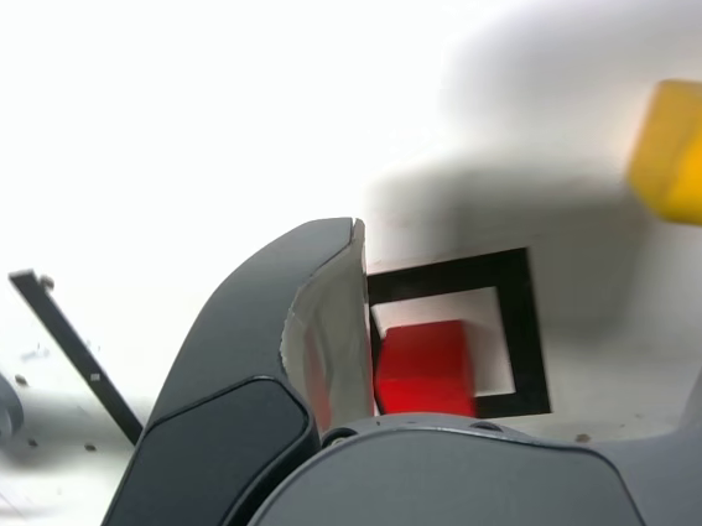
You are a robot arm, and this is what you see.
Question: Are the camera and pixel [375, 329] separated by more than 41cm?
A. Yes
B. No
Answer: B. No

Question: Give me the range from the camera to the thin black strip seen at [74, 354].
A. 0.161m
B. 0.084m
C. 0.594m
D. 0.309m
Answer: D. 0.309m

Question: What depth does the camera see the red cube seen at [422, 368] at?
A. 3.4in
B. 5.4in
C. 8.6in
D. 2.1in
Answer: C. 8.6in

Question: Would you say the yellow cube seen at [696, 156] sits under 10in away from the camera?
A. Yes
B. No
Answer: A. Yes

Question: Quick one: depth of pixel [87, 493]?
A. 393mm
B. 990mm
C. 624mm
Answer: A. 393mm

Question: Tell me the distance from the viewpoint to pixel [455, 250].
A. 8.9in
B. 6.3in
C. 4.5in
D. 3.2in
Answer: A. 8.9in

